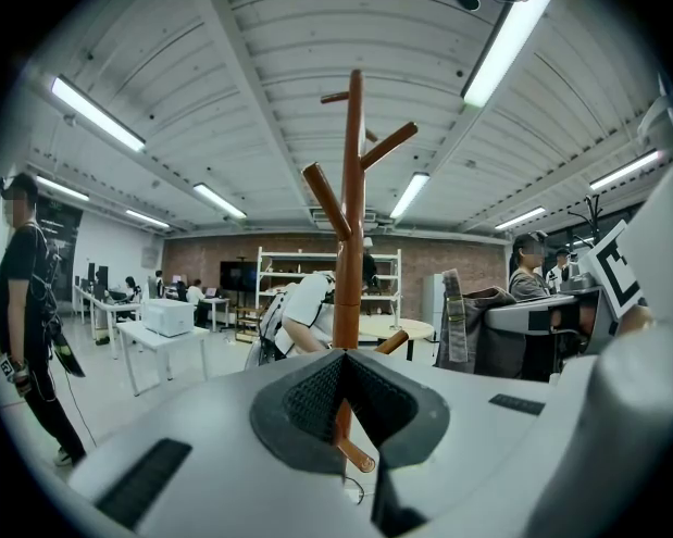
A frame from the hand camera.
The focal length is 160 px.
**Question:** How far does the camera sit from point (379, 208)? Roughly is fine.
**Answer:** 3.3 m

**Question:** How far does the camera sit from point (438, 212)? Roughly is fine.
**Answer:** 3.1 m

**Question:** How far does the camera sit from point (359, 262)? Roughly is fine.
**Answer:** 0.2 m

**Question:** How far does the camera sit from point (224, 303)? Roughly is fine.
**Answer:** 3.7 m

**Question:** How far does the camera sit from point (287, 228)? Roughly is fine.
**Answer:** 4.0 m

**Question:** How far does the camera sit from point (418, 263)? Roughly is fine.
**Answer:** 3.7 m

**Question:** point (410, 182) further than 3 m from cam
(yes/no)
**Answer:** no

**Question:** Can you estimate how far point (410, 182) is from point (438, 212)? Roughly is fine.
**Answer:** 1.9 m

